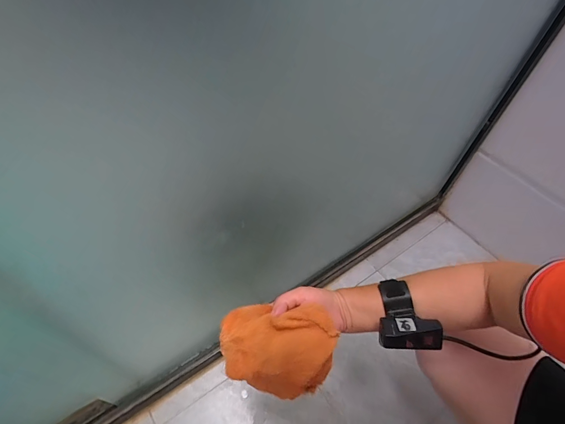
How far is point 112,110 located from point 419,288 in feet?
2.117

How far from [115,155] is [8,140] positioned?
19.3 cm

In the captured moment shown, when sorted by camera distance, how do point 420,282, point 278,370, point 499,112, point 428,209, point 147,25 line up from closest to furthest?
1. point 278,370
2. point 420,282
3. point 147,25
4. point 499,112
5. point 428,209

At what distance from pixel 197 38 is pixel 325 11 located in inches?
10.67

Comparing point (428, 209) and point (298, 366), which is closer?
point (298, 366)

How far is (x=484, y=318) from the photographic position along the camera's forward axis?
14.78 inches

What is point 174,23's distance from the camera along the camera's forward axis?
51.8cm

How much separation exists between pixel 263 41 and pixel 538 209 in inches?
24.73

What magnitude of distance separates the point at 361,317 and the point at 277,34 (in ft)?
1.287

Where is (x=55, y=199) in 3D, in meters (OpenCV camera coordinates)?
(-0.493, -0.027, 0.684)

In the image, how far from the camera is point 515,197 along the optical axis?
26.44 inches

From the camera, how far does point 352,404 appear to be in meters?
0.650

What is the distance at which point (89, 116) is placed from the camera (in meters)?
0.638

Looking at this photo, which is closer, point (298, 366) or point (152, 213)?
point (298, 366)

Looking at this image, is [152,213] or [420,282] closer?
[420,282]

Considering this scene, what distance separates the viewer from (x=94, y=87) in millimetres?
611

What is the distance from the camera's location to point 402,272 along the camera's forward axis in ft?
2.735

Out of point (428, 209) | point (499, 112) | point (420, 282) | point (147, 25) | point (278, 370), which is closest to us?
point (278, 370)

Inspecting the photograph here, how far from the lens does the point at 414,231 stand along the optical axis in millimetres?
900

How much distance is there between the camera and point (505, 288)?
35.6cm

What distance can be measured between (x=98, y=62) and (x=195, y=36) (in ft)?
0.743

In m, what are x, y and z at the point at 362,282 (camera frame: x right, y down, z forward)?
(0.202, 0.179, 0.800)

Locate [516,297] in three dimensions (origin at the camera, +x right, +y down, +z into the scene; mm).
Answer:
(258, 94, 348)
